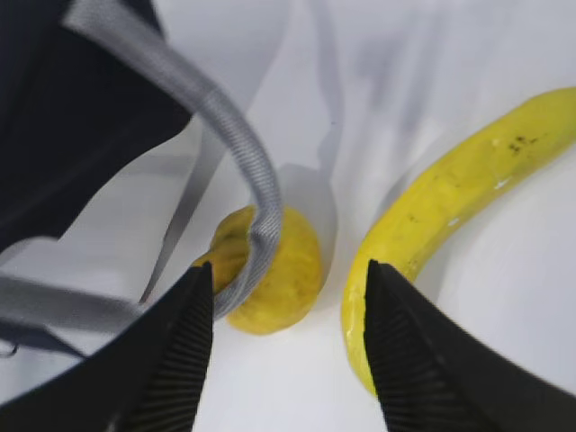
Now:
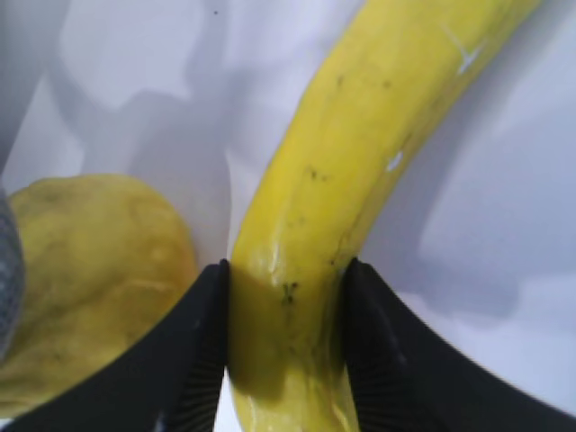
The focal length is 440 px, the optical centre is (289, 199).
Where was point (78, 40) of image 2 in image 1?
[315, 71]
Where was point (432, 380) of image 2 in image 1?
on the gripper
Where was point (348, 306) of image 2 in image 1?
on the gripper
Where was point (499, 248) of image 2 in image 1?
[543, 217]
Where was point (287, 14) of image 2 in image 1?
[446, 79]
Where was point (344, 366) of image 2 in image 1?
moved
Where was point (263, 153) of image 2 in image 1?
[417, 149]
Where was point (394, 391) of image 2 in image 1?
on the gripper
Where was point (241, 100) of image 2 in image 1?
[410, 119]
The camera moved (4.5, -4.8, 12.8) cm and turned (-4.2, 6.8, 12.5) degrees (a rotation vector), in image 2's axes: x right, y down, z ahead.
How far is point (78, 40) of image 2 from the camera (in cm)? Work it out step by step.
In image 1: (315, 71)
Lens distortion: small
With the camera's turn undone = (315, 71) rotated by (4.2, -6.8, -12.5) degrees = (230, 38)
Disparity in x = 230 - 78 = 152 px
Pixels from centre = 230 - 289 = -59 px
Depth = (focal length × move right - pixels from centre × move ahead) / disparity = (440 × 4.5 - (-59) × 12.8) / 152 = (1980 - (-755.2)) / 152 = 2735.2 / 152 = 18.0 cm
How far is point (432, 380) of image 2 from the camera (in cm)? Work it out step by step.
In image 1: it moves with the camera, so can't triangulate
Depth by eye ≈ 6.8 cm
